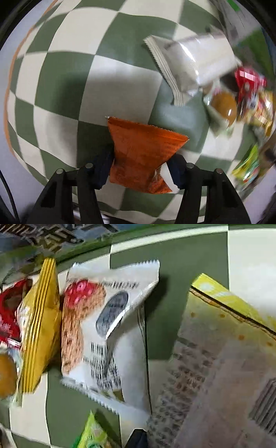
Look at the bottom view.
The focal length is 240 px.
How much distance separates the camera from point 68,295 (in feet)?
0.495

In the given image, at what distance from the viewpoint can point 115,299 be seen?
127mm

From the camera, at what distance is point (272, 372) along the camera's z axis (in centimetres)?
6.7

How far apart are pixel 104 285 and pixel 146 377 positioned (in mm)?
57

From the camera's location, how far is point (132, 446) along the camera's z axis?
0.304 feet

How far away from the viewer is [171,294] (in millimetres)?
122

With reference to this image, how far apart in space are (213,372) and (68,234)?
118 mm

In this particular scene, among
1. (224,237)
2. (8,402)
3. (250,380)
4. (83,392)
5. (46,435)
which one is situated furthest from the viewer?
(8,402)

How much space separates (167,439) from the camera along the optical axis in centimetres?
9.3

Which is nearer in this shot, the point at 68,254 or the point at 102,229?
the point at 102,229

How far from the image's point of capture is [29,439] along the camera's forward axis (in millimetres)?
188

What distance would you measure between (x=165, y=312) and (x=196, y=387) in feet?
0.168

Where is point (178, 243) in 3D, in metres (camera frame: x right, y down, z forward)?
(0.019, -0.052, 0.123)

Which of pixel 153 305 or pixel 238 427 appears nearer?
pixel 238 427

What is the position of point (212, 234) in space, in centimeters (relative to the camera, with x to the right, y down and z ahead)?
(3.5, -5.5, 11.3)

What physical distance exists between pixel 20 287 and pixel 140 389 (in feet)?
0.435

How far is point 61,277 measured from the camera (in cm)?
17.0

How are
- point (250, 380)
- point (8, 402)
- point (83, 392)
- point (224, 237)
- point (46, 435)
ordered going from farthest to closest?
1. point (8, 402)
2. point (46, 435)
3. point (83, 392)
4. point (224, 237)
5. point (250, 380)

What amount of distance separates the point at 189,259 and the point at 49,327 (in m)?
0.100

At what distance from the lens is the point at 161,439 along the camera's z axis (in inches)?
3.74

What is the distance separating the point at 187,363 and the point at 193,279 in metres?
0.051

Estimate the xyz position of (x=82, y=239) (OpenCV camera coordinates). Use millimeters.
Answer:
(-38, -61, 141)

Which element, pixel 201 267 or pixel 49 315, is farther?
pixel 49 315
